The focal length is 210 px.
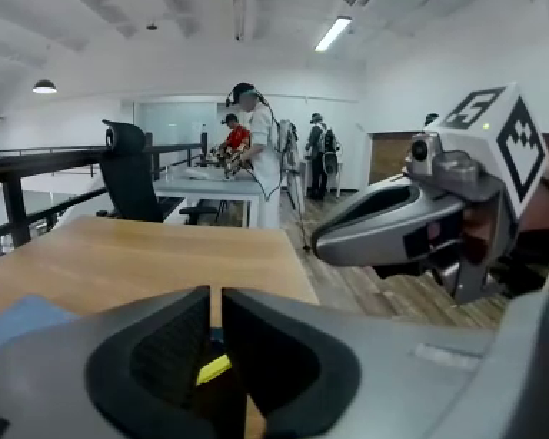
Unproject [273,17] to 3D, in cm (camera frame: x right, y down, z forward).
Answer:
(23.7, -370.7, 306.5)

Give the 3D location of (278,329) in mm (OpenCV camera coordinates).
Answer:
(3, 40, 79)

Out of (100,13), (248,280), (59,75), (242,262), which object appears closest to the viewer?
(248,280)

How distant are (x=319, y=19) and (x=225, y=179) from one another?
12.108ft

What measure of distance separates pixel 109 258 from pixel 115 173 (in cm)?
45.6

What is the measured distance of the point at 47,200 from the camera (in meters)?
3.492

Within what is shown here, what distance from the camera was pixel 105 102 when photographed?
3.497 meters

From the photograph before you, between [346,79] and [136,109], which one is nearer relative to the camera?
[136,109]

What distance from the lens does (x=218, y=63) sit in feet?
12.572

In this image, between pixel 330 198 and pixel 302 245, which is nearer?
pixel 302 245

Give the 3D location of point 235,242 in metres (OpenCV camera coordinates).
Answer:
(-0.118, 0.072, 0.665)

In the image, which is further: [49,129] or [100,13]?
[49,129]

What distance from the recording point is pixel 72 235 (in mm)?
504

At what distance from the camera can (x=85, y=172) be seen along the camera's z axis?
3.606 m

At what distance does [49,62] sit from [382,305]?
8026 mm

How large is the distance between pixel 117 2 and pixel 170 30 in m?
1.309

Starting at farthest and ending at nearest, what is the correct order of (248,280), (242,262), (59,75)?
(59,75) > (242,262) > (248,280)

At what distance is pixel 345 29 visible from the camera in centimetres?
270.9

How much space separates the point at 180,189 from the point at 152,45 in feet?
15.153

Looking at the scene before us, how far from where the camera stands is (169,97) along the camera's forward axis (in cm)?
398.6

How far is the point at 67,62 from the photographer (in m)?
2.820

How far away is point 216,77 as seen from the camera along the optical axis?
12.922 feet

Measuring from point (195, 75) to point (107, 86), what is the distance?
7.189 feet
